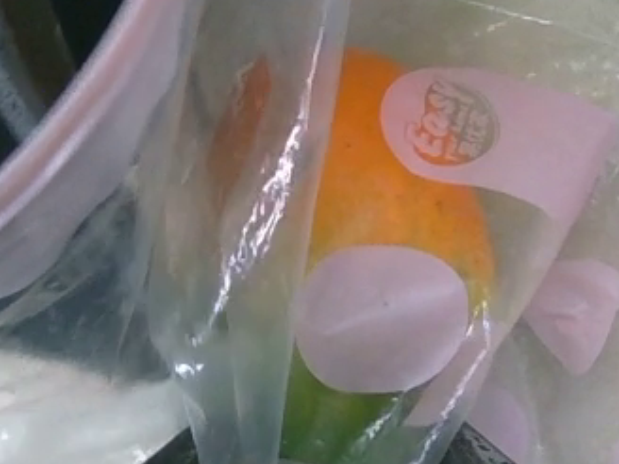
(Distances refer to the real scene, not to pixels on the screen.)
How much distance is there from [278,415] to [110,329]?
33mm

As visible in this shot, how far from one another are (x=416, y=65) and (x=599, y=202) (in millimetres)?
50

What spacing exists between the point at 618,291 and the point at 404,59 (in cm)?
6.9

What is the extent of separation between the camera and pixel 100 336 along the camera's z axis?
0.460ft

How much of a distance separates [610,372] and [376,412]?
2.90 inches

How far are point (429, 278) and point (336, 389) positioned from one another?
22 mm

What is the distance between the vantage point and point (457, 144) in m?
0.136

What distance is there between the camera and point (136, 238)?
0.412 feet

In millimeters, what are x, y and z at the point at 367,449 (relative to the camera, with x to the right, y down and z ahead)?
(9, 34, 129)

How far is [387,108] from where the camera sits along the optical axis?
13.7 centimetres

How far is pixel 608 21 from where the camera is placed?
0.170 m

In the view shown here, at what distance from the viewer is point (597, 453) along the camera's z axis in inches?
7.07

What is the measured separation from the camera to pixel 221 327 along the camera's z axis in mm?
132

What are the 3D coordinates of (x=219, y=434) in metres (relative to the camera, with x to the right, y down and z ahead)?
(-0.014, 0.031, 0.128)

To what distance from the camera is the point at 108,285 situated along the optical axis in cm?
12.9

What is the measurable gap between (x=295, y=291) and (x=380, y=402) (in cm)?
2.2

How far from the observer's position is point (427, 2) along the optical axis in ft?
0.591

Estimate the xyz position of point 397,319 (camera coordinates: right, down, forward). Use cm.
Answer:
(1.4, 1.4, 12.6)
